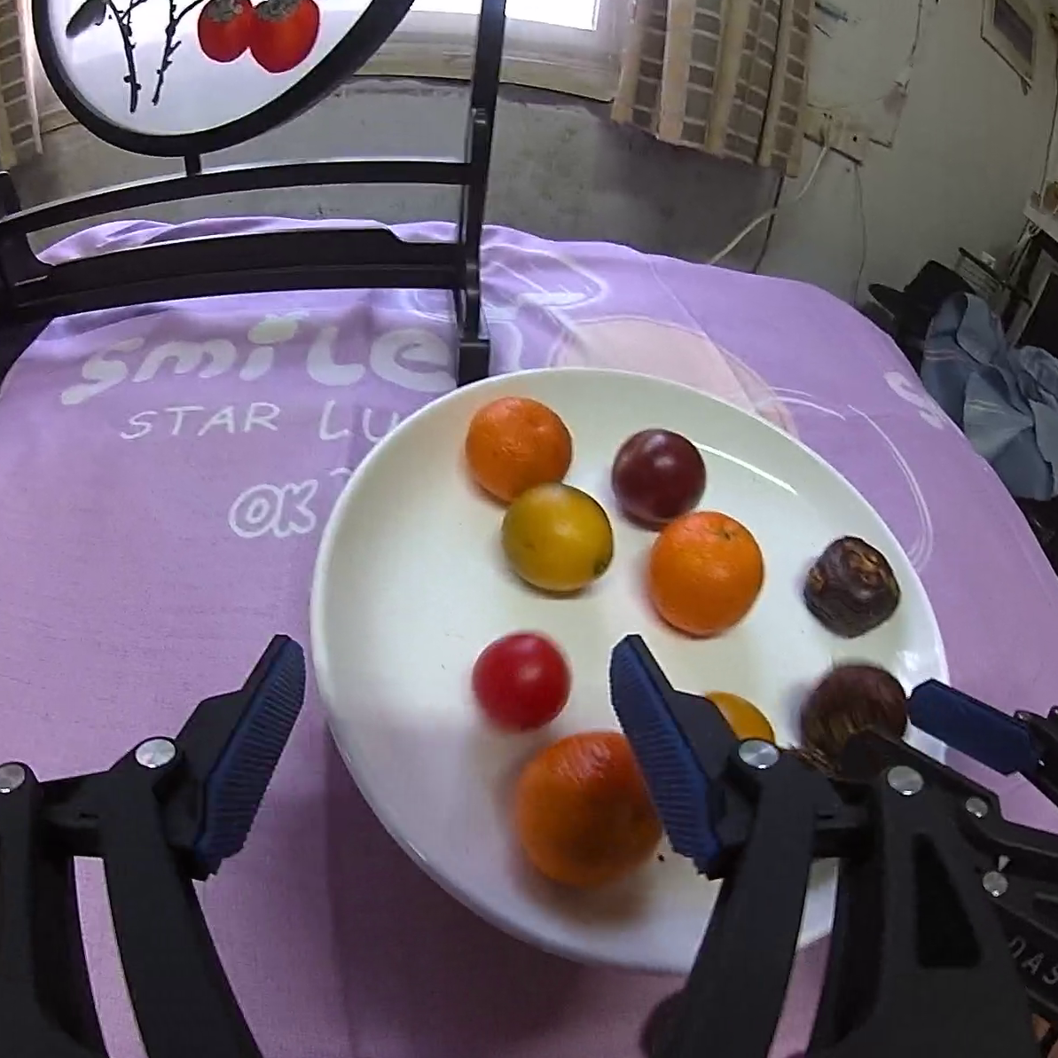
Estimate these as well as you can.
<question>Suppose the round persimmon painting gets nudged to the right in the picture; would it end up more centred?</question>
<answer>yes</answer>
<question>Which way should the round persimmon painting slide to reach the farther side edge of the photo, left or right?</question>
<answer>right</answer>
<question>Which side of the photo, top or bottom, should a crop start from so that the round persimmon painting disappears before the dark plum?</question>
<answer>top</answer>
